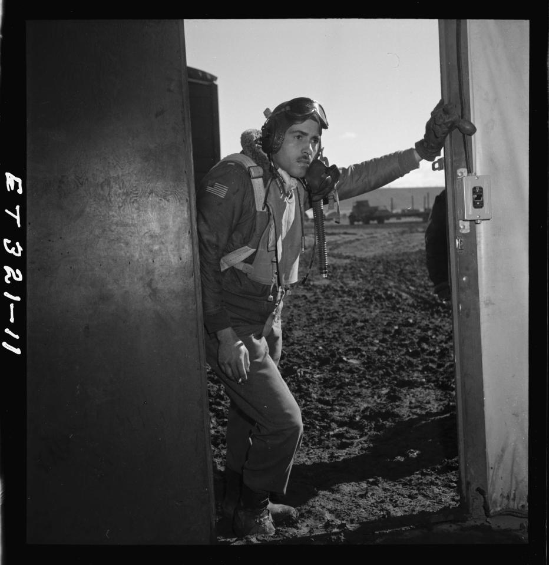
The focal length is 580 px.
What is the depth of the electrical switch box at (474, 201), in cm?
248.2
